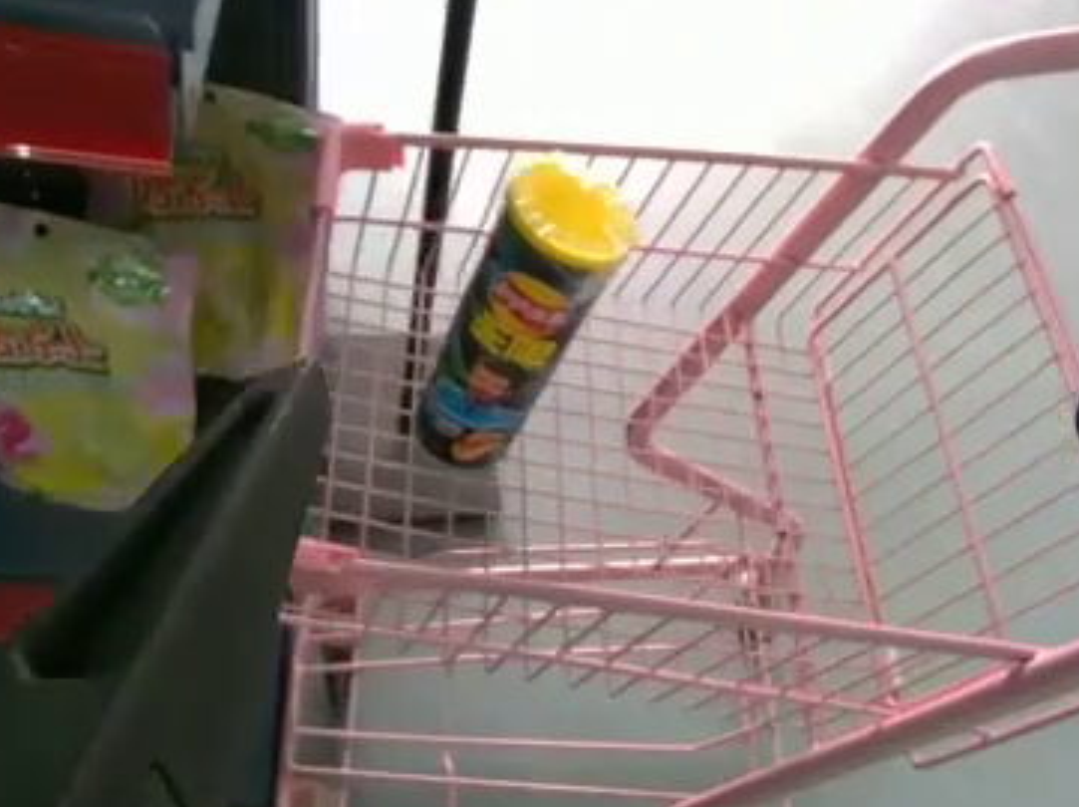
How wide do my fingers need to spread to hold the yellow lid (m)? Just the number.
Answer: 0.07
